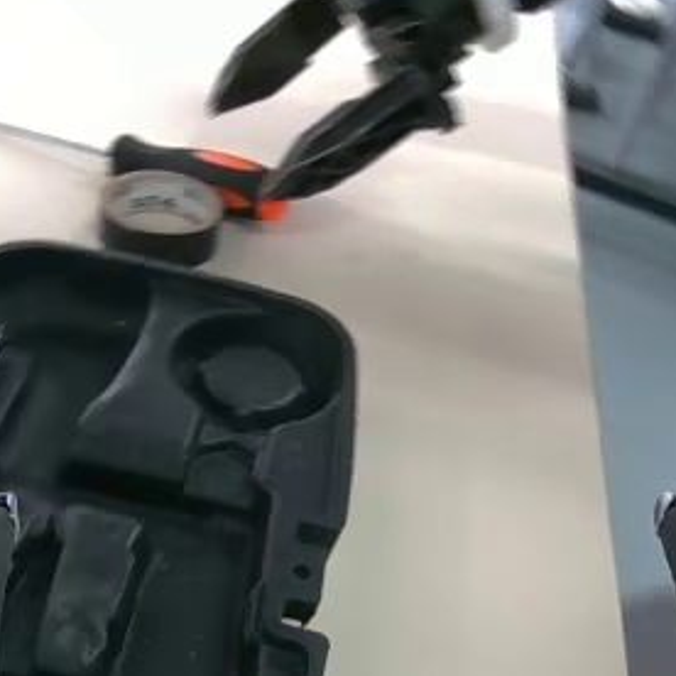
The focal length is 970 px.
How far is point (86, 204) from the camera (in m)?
0.418
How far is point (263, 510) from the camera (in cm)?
28.5
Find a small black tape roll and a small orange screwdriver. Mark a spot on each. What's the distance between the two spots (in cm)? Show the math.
Small black tape roll: pixel (160, 216), depth ~ 39.8 cm
Small orange screwdriver: pixel (231, 175), depth ~ 41.6 cm
Offset across the image ~ 3.7 cm
Depth offset = 41.6 - 39.8 = 1.8 cm
Distance = sqrt(offset across the image**2 + depth offset**2) = sqrt(3.7**2 + 1.8**2) = 4.1 cm
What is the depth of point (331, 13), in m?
0.418
